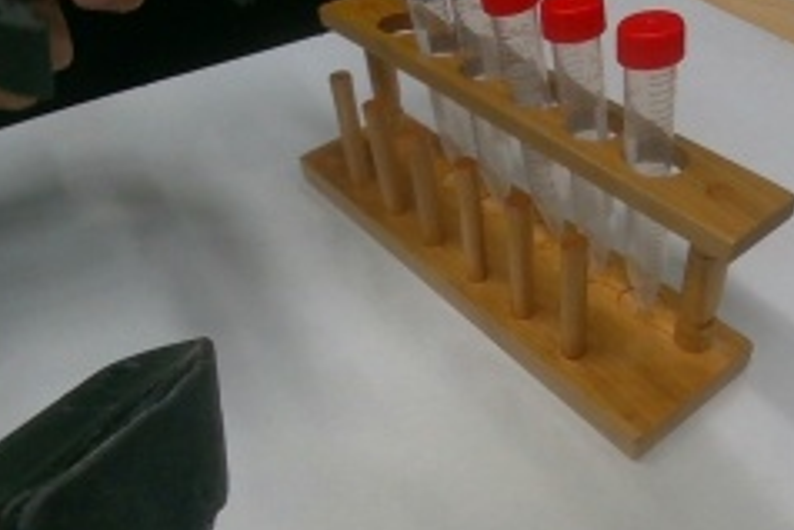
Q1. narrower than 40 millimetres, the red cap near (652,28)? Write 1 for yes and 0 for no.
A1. 1

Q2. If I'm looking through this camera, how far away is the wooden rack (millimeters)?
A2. The camera is 278 millimetres from the wooden rack.

